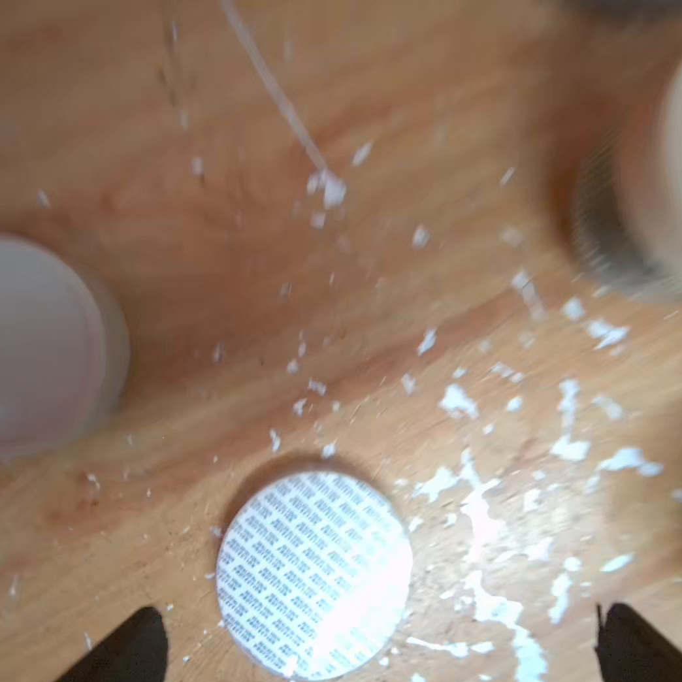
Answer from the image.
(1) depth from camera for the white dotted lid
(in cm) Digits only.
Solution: 19.0
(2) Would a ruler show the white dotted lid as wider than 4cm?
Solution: Yep
